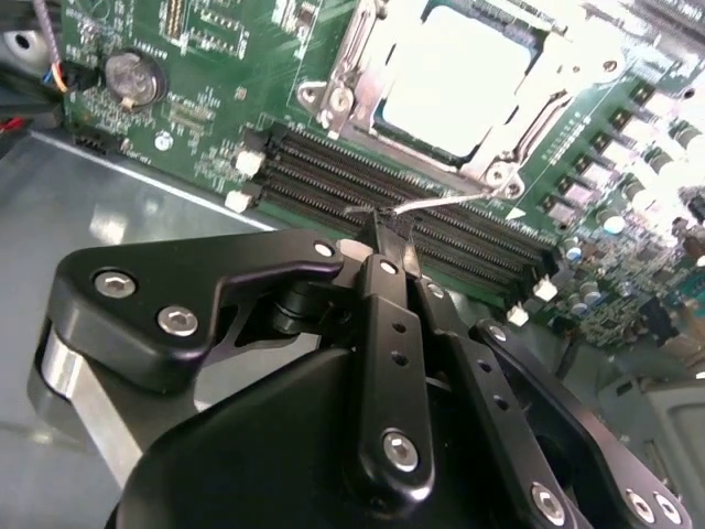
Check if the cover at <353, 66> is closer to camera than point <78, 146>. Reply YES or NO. YES.
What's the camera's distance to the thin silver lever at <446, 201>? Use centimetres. Close to 19.3 centimetres.
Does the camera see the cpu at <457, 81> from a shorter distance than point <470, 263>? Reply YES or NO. YES.
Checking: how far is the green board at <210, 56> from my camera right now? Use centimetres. Looks like 16.6 centimetres.
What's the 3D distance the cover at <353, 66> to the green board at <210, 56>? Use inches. Around 2.2 inches.
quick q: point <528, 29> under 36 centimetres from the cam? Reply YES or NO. YES.
